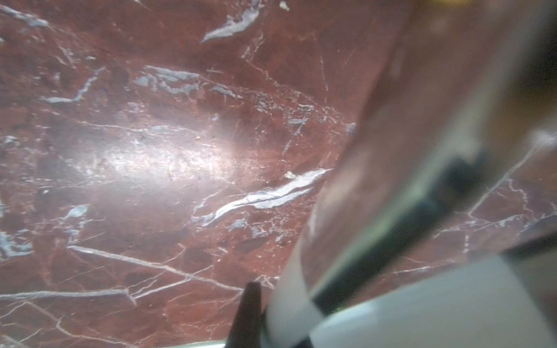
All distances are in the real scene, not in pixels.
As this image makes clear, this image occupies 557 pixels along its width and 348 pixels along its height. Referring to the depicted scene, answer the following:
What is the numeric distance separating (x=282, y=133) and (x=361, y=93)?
0.058m

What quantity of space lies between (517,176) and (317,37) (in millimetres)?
237

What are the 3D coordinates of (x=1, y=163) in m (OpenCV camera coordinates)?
(-0.166, -0.006, 0.125)

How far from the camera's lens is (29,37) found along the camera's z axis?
10.2 centimetres

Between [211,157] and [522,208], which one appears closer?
[211,157]

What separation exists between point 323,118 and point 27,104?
174 mm

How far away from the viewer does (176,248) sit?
18.3 cm

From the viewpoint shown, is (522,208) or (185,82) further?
(522,208)

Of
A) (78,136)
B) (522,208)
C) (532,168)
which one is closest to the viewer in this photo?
(78,136)

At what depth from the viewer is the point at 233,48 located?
0.408ft

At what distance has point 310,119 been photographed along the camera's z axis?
0.509ft

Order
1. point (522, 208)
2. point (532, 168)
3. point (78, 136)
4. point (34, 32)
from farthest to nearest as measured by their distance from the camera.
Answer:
point (522, 208) → point (532, 168) → point (78, 136) → point (34, 32)

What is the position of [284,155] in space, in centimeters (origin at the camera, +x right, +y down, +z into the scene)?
(0.4, -1.3, 16.4)

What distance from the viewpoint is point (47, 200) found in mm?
141

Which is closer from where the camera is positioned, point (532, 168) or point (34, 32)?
point (34, 32)

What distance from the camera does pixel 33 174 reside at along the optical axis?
132mm

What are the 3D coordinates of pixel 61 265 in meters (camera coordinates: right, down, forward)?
(-0.167, 0.066, 0.167)

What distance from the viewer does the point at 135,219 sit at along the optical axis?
162mm

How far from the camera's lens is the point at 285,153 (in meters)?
0.163

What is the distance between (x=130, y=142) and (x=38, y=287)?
14.7cm

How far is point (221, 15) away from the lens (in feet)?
0.380

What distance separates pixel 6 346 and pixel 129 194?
19.7 centimetres

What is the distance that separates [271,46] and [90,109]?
11.0 cm
